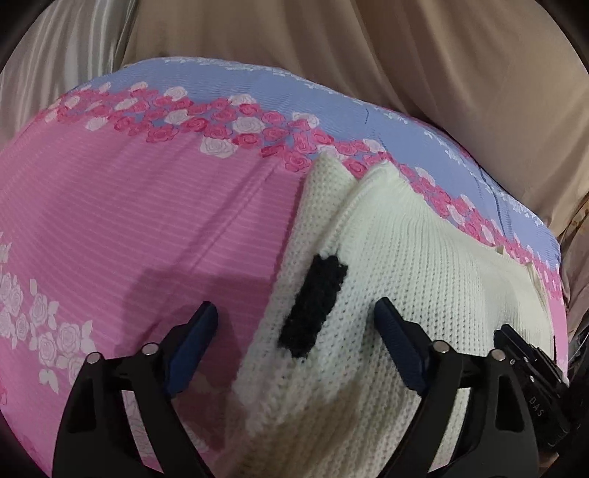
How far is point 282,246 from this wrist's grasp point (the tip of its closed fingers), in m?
0.039

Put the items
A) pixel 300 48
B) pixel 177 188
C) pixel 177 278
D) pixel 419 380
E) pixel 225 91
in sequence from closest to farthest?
pixel 419 380, pixel 177 278, pixel 177 188, pixel 225 91, pixel 300 48

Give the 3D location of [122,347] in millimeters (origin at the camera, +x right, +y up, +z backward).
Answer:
(-88, -55, -85)

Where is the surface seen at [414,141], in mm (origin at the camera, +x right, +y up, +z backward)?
(213, 175, -322)

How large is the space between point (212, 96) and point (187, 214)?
21.0 centimetres

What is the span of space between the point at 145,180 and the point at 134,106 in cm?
17.6

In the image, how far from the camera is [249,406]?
8.4cm

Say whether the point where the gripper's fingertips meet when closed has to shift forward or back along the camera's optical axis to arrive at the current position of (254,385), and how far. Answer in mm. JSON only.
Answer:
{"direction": "back", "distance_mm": 41}

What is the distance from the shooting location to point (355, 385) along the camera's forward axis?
0.303 ft

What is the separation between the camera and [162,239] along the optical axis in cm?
12.9

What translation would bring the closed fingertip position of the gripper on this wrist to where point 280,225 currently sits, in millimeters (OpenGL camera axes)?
(-7, 47, -33)

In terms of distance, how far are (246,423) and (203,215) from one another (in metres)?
0.131

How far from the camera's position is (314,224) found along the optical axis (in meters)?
0.141

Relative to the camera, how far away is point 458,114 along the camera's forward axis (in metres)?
0.363

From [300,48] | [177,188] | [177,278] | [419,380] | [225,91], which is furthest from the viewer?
[300,48]

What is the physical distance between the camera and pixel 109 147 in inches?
6.44

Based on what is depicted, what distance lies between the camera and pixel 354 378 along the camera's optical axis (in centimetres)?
9.5

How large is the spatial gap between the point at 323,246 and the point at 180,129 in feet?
0.653

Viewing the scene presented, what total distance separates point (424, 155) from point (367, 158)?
14.6 cm

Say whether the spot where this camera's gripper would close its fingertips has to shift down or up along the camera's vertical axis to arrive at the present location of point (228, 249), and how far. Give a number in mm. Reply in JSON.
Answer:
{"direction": "up", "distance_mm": 30}

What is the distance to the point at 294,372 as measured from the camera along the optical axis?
3.57 inches

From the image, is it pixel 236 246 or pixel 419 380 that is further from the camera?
pixel 236 246

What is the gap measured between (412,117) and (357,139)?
30.5 centimetres

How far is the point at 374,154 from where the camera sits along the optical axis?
0.878 ft

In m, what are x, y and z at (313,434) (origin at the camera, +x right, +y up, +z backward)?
(0.010, -0.090, -0.078)

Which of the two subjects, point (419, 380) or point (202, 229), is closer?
point (419, 380)

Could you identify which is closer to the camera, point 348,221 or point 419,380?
point 419,380
